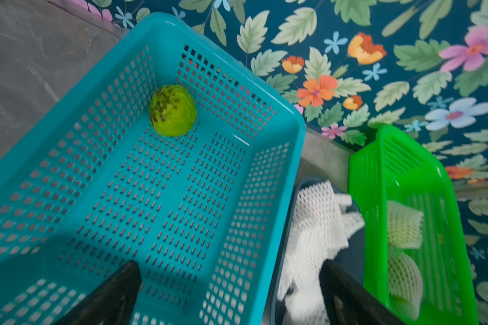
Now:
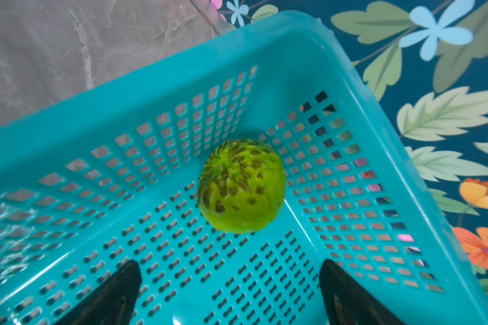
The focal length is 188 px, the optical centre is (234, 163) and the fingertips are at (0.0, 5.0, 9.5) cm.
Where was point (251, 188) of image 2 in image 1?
[172, 101]
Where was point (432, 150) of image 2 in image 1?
[262, 54]
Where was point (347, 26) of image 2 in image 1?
[188, 6]
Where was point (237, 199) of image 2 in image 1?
[168, 109]
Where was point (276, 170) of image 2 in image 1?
[181, 90]
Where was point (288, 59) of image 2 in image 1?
[161, 36]
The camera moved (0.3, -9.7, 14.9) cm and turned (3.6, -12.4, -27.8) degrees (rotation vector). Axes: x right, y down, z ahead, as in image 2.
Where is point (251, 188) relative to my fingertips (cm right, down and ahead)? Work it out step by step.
Match in image 1: (172, 101)
Lens distortion: small, but non-square pixels can throw off triangulation
Depth by eye ~ 12.5 cm
Right of the camera = (x - centre x) * depth / focal length = (251 - 234) * 12.5 / 188 = 1.1 cm
Down from the camera = (y - centre y) * depth / focal length = (188 - 163) * 12.5 / 188 = 1.7 cm
Offset = (right, down, depth) - fingertips = (1.1, 1.7, 12.5) - (0.0, 5.0, 9.5) = (1.1, -3.3, 3.0) cm
Would closing now pinch that exact spot? no
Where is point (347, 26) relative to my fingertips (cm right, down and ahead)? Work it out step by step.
Match in image 1: (188, 6)
Lens distortion: small, but non-square pixels can throw off triangulation
Depth by eye ~ 17.3 cm
Right of the camera ~ 10.6 cm
Down from the camera ~ -11.9 cm
Offset = (right, down, depth) - fingertips = (10.6, -11.9, 17.3) - (0.0, 5.0, 9.5) = (10.6, -16.9, 7.8) cm
Would closing now pinch that exact spot? no
